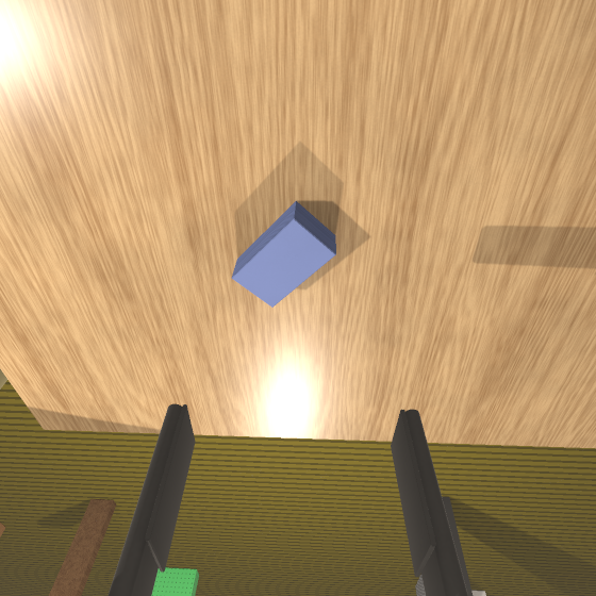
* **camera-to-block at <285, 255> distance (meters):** 0.20
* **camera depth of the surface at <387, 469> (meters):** 1.88
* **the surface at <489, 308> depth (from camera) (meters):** 0.23
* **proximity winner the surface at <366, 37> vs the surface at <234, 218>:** surface at <366, 37>
